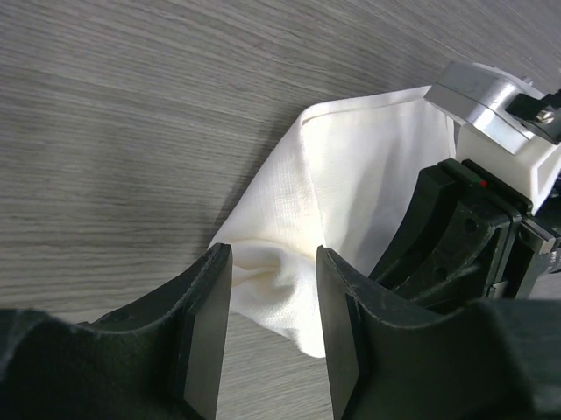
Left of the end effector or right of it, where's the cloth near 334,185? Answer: Relative to my fingers, the cloth near 334,185 is on my right.
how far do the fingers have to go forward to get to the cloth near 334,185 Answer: To be level with the cloth near 334,185, the gripper must still advance 0.079 m.
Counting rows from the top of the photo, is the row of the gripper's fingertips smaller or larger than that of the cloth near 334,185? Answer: The row number is larger for the gripper's fingertips.
